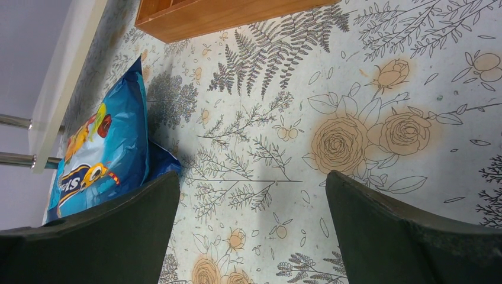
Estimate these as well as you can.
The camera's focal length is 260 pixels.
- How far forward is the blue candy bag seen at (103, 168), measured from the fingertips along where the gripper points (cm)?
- around 7.2 cm
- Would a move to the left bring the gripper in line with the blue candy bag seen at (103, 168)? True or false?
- true
